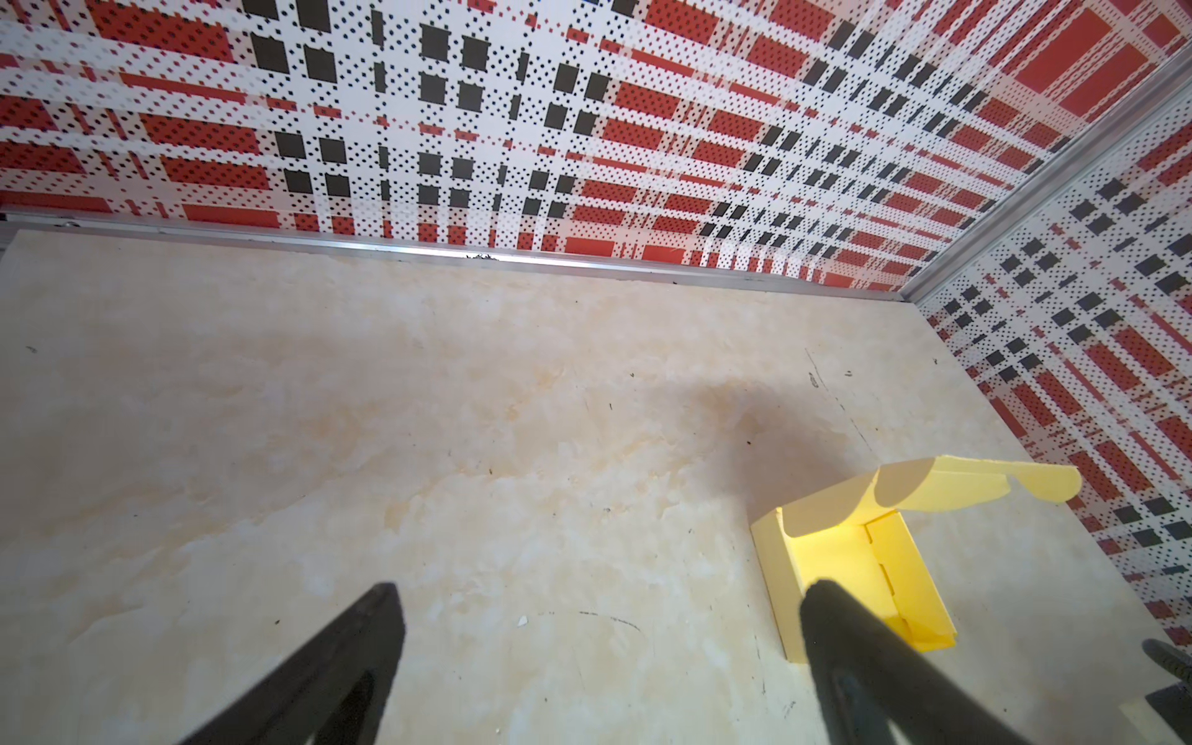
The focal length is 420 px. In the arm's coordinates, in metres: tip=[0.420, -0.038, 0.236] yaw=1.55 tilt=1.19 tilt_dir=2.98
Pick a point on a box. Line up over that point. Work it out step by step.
Box: at (858, 560)
Going straight down, the gripper lands at: (483, 691)
Error right in the image ≈ 0.330 m
Error up in the image ≈ 0.102 m
Image right, in the arm's axes = (cos(yaw), sin(yaw)) = (cos(1.55), sin(1.55)) = (0.021, 1.000)
Image up, in the arm's axes = (-sin(yaw), cos(yaw)) = (-1.000, 0.021)
Move = error right × image right + error up × image up = 0.330 × (0.021, 1.000) + 0.102 × (-1.000, 0.021) = (-0.095, 0.332) m
New position = tip + move = (0.420, -0.038) + (-0.095, 0.332) = (0.325, 0.294) m
Distance to move = √((-0.095)² + 0.332²) = 0.345 m
Lined up already (within 0.02 m)? 0.345 ≥ 0.02, so no
